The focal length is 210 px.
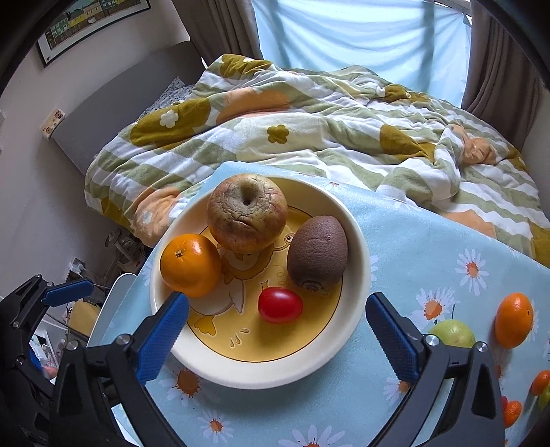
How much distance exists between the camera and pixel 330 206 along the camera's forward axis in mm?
187

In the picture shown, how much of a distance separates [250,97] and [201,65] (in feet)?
3.053

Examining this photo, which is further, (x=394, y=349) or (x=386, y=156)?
(x=386, y=156)

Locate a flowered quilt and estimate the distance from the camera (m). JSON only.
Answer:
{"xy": [309, 131], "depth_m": 0.546}

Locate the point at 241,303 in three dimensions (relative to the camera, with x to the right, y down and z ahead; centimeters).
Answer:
(-3.1, 6.2, 18.2)

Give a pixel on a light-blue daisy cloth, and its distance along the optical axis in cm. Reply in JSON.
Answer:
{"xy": [430, 248], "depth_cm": 17.8}

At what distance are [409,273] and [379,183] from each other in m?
0.309

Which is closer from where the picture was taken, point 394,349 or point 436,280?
point 394,349

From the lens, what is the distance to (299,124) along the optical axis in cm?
55.6

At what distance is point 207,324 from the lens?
0.176m

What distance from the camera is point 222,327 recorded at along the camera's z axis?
0.567 feet

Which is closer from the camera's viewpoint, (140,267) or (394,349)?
(394,349)

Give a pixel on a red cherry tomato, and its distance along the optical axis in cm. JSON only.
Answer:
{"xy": [280, 305], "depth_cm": 15.2}

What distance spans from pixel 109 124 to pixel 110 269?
831mm

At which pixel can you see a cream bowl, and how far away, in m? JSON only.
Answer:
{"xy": [358, 275], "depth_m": 0.152}

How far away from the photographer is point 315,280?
0.155 metres

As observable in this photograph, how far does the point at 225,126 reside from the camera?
0.605m

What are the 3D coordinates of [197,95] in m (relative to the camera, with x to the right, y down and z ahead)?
(-0.341, -0.609, 0.730)

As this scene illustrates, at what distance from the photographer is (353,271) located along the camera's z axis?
16.0 cm

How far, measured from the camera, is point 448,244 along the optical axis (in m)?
0.174

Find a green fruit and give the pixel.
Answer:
(453, 333)

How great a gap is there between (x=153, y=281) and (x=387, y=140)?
603 mm

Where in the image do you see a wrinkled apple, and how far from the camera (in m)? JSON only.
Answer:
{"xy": [246, 217], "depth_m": 0.159}
